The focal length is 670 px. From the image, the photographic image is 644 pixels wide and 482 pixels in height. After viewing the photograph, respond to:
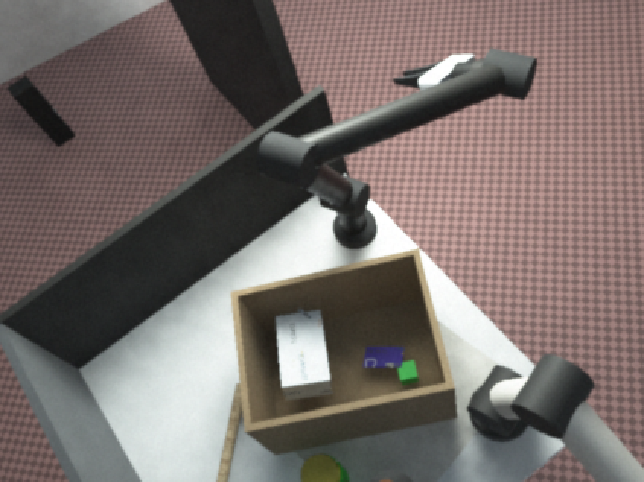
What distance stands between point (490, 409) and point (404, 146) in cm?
143.2

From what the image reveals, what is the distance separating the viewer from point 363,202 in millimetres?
1503

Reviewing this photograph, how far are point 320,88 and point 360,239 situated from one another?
36.0 cm

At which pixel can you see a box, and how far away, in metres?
[303,356], 1.365 metres

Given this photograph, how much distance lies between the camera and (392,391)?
4.704 ft

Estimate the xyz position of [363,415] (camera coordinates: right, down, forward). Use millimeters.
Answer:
(80, 336, 1258)

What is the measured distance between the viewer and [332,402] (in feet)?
4.753

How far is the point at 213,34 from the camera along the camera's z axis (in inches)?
87.36

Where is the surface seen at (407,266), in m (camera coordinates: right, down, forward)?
(0.177, 0.054, 1.381)

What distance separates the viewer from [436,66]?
148.7 centimetres

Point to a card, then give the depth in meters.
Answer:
(384,358), 1.441 meters

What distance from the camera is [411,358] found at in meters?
1.462

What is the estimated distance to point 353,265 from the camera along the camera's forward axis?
135.7 centimetres

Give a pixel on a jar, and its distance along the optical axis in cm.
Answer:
(325,478), 127.1 cm

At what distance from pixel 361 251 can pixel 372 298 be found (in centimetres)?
17.1

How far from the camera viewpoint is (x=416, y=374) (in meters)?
1.403

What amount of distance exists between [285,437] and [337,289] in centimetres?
32.7

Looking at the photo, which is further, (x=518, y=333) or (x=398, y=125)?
(x=518, y=333)

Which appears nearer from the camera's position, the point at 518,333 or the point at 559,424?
the point at 559,424
